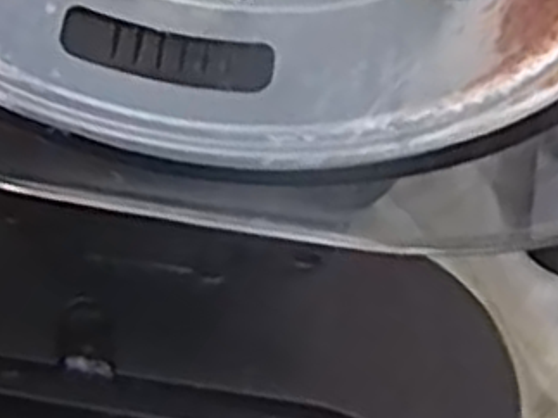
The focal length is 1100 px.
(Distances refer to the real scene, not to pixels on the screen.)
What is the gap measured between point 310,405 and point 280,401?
0.011m

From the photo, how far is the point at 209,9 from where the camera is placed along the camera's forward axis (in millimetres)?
319

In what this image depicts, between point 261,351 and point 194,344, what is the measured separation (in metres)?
0.025

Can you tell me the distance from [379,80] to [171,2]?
6.7 cm

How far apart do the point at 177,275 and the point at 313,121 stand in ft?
0.434

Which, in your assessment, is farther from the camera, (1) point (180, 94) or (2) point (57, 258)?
(2) point (57, 258)

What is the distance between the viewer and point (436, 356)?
419 mm

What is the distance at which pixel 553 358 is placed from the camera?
1.759 ft

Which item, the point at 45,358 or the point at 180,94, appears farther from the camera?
the point at 45,358

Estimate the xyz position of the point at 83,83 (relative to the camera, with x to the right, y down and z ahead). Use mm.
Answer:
(-54, -35, 301)

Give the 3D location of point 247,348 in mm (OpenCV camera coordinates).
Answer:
(-12, 51, 407)

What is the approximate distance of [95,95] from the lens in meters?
0.302

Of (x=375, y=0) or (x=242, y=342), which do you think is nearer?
(x=375, y=0)

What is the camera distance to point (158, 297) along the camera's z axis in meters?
0.411

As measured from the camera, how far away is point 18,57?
0.957 ft

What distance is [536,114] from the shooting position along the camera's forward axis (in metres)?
0.269

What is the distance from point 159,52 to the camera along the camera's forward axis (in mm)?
314

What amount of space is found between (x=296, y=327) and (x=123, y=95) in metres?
0.143

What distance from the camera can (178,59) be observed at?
1.029 ft

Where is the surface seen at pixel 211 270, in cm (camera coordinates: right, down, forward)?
(-2.6, 2.3, 41.9)

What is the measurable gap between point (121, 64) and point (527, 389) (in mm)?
307
